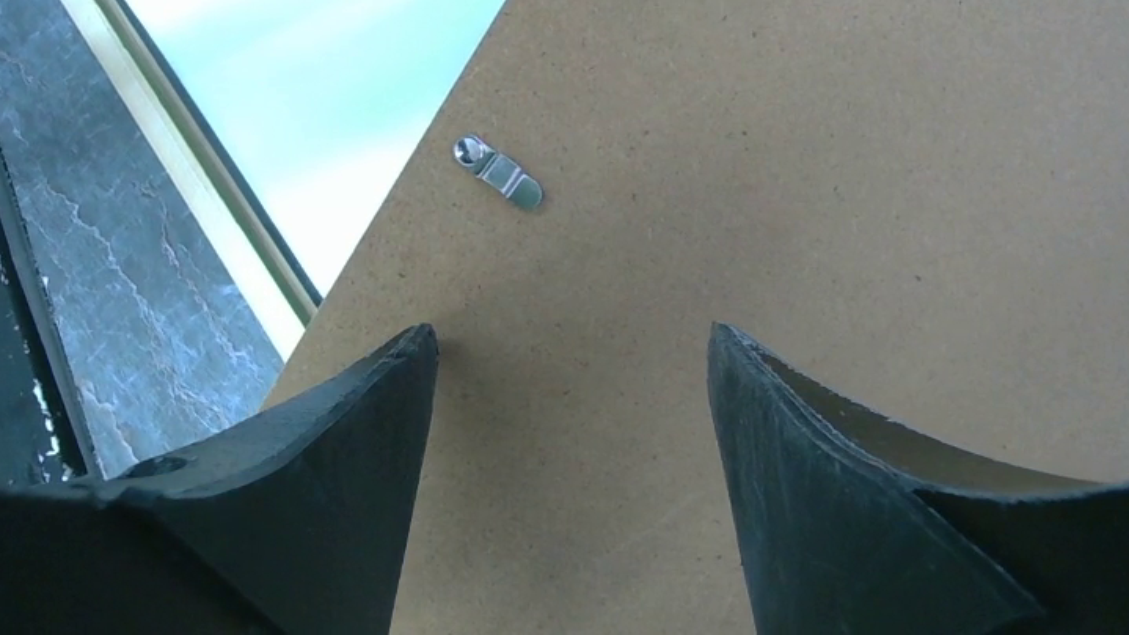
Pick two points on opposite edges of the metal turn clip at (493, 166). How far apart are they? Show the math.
Real size ≈ 2.4 cm
Endpoints: (459, 141), (541, 203)
Size in pixels = sqrt((541 - 459)^2 + (203 - 141)^2) = 103 px
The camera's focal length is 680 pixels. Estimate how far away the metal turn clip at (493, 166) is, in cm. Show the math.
Distance = focal length * real size / size in pixels = 680 * 2.4 / 103 = 15.8 cm
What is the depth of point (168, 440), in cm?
30.3
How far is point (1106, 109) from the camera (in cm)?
20.1
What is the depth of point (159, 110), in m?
0.329
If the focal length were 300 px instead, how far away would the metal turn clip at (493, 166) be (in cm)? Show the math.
Distance = focal length * real size / size in pixels = 300 * 2.4 / 103 = 7.0 cm
